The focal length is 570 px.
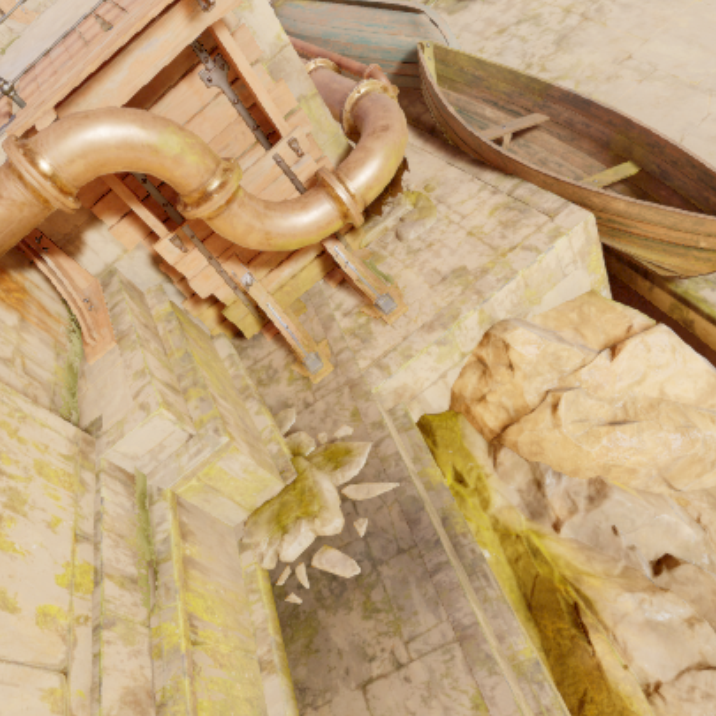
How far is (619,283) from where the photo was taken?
734cm

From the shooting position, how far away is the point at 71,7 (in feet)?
24.8

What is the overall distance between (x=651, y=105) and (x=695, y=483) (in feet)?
16.4

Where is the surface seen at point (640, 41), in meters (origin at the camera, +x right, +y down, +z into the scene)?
(3.92, -4.42, 8.38)

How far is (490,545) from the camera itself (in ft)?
17.9

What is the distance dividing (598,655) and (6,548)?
445 centimetres

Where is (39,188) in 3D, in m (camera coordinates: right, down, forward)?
(-2.60, -1.37, 4.47)

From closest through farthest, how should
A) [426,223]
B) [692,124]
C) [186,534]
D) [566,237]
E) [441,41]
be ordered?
[186,534] → [566,237] → [426,223] → [692,124] → [441,41]

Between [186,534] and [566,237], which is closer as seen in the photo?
[186,534]

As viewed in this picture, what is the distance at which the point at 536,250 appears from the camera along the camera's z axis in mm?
5888

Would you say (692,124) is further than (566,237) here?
Yes

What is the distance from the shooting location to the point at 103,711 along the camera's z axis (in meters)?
3.08

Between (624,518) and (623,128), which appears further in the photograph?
(623,128)

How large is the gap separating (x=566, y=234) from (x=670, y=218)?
0.96 metres

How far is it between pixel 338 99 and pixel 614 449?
5.08 m

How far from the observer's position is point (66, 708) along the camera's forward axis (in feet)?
9.72

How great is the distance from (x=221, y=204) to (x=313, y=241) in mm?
1192

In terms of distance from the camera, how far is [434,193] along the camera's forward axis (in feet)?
23.6

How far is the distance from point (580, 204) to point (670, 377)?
6.60 feet

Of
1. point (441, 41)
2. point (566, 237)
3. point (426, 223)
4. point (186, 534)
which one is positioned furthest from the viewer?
point (441, 41)

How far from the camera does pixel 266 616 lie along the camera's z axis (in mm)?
4673

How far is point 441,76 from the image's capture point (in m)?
8.69

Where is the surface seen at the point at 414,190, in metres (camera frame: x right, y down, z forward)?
(0.69, -2.14, 7.40)
